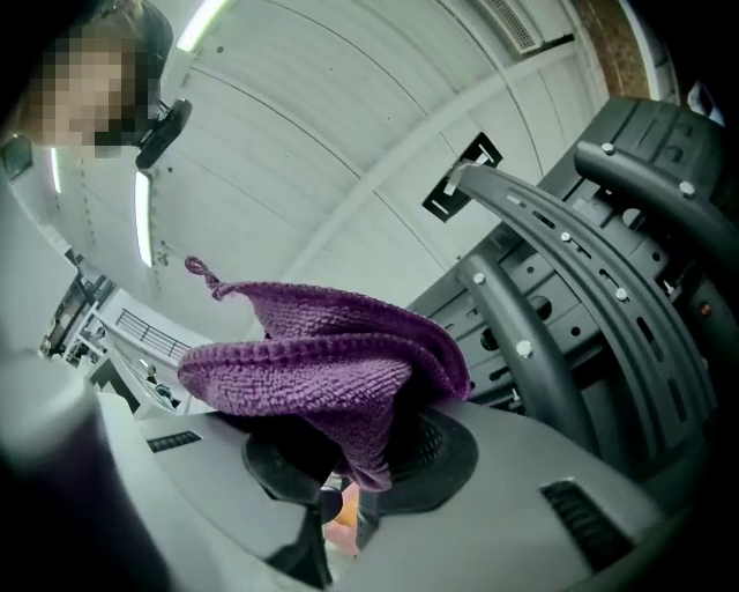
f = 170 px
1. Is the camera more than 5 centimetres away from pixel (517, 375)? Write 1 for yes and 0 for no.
1
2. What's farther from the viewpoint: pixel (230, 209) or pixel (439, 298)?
pixel (230, 209)
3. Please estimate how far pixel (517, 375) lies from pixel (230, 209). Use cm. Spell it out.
two hundred eight centimetres
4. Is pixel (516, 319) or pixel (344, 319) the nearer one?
pixel (344, 319)
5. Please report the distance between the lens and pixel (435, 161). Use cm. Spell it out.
one hundred fourteen centimetres
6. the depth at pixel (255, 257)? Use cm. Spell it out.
one hundred seventy-one centimetres
